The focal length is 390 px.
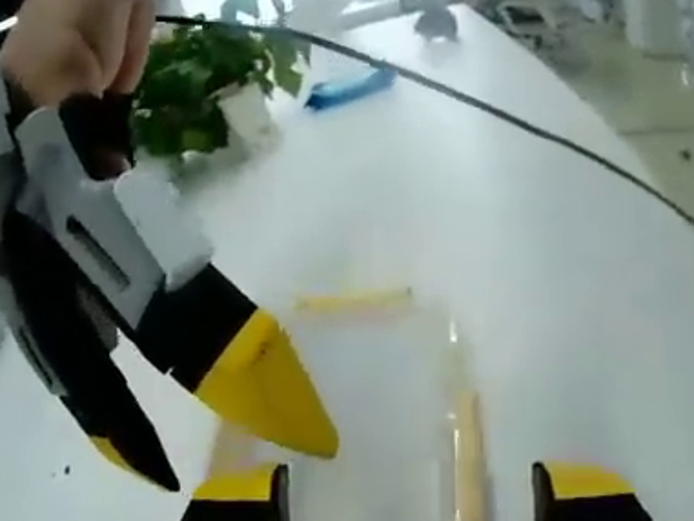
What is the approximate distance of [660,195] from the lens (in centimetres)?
25.3

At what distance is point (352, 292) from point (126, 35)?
9.50 inches

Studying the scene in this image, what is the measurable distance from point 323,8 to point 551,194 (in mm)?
3980

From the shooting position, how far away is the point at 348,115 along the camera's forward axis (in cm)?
61.8

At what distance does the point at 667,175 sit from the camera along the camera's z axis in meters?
1.204

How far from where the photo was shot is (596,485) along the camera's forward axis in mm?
66

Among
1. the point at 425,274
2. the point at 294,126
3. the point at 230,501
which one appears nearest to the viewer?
the point at 230,501

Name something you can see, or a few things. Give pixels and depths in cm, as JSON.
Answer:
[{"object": "white table", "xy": [618, 303], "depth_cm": 20.5}, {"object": "potted plant", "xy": [208, 84], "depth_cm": 54.0}]

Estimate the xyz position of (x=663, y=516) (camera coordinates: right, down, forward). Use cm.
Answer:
(14.8, 12.4, 10.7)

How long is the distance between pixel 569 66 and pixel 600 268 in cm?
283.2

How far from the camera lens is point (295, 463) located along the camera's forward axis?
0.697ft

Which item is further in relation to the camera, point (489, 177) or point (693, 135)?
point (693, 135)

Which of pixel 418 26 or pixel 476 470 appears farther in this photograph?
pixel 418 26

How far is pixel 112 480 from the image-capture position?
24.7cm

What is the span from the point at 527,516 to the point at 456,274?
0.178 metres

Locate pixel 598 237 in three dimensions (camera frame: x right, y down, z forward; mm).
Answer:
(190, -20, 250)

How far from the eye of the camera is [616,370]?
17.5 centimetres

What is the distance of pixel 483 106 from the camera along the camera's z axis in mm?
483
